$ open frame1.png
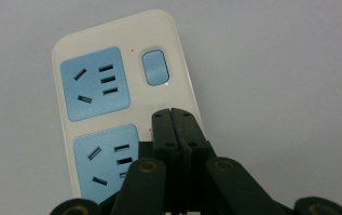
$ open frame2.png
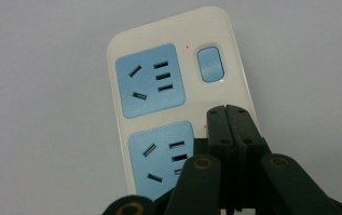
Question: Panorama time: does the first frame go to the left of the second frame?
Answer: No

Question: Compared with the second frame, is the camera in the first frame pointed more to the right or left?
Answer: Right

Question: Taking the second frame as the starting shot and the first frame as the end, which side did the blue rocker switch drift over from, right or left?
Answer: Right

